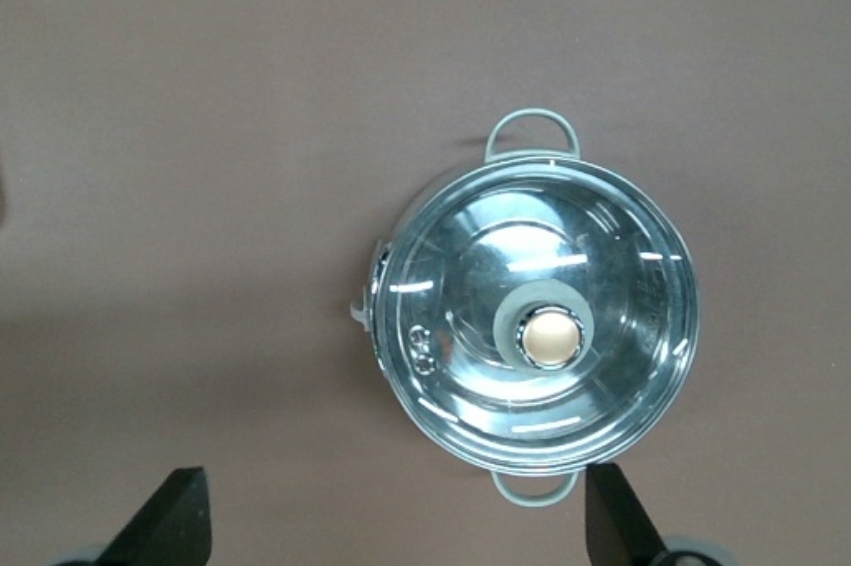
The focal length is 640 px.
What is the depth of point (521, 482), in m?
0.584
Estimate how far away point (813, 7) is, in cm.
57.8
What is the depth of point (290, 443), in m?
0.608
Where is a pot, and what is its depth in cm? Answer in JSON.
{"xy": [526, 311], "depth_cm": 42.5}
